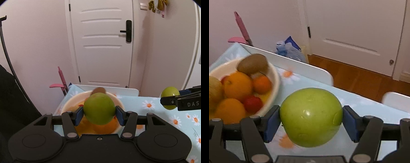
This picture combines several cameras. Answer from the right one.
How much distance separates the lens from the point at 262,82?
32.6 cm

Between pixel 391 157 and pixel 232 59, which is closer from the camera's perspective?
pixel 391 157

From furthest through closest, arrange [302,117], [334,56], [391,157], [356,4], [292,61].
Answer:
[334,56], [356,4], [292,61], [302,117], [391,157]

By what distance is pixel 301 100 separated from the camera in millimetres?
126

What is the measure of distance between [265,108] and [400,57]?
114.4cm

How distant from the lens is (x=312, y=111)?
12.0cm

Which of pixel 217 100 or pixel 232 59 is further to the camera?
pixel 232 59

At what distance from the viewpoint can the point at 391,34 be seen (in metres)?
1.05

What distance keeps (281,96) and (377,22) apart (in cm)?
97.9

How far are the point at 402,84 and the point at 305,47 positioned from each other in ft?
3.01

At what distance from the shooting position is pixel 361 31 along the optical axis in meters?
1.18

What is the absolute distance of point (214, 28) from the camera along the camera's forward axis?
0.78 metres

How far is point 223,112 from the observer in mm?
260

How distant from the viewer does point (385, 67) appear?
1.28 meters

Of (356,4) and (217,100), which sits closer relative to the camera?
(217,100)

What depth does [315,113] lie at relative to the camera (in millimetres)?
120

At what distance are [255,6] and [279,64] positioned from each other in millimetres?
763

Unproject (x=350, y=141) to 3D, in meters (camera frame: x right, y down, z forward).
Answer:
(0.064, 0.095, 0.254)

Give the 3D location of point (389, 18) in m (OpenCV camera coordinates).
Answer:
(0.523, -0.404, 0.977)

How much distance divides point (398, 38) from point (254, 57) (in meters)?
1.04

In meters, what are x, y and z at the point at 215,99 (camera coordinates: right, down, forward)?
(-0.179, 0.037, 0.291)

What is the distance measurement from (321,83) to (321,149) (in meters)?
0.14

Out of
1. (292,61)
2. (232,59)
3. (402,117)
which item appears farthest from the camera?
(232,59)
